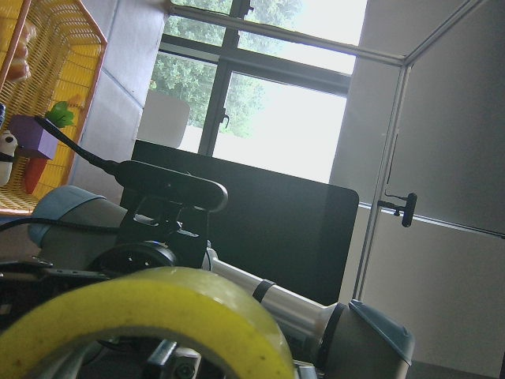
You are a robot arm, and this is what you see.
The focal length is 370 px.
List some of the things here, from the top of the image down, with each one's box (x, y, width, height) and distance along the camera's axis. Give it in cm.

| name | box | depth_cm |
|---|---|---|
| yellow wicker basket | [0, 0, 107, 215] | 77.0 |
| green leaf toy | [44, 101, 29, 27] | 71.8 |
| purple block | [8, 115, 50, 44] | 63.7 |
| panda toy | [0, 130, 17, 56] | 58.2 |

